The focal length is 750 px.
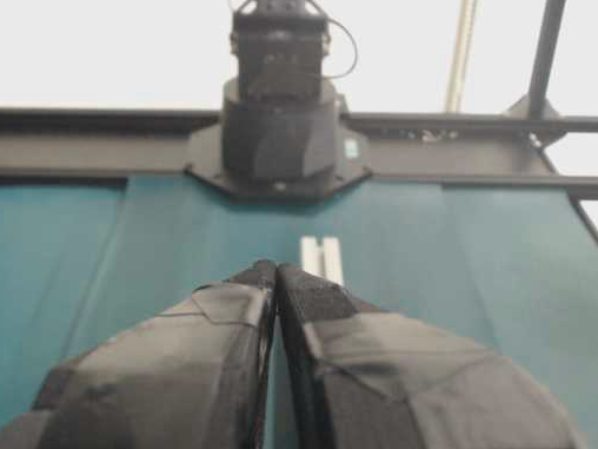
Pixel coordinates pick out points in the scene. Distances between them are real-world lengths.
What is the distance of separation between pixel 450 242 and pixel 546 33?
422 millimetres

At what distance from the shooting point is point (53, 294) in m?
0.65

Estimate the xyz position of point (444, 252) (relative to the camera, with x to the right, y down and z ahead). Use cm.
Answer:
(13.9, 2.7, 71.7)

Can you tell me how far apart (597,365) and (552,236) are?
7.83 inches

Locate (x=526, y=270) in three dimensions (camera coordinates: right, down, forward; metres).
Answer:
(0.212, 0.043, 0.700)

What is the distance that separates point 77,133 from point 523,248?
0.56 meters

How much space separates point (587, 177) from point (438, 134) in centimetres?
19.5

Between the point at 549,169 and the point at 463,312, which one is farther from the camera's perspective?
the point at 549,169

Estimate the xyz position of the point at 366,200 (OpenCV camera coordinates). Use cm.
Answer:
(7.2, -2.5, 80.3)

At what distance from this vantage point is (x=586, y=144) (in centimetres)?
98.2

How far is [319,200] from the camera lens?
0.80 metres

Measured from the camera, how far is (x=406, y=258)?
706mm

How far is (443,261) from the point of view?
0.70m

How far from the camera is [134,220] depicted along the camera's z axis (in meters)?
0.76

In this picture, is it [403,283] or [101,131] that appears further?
[101,131]

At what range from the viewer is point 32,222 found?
755 millimetres

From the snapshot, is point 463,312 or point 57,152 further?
point 57,152

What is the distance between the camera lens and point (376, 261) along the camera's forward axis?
2.296 ft

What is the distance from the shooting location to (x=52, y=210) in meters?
0.78

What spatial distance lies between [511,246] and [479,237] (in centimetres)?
3.3

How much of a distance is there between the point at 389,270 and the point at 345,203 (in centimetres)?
13.2
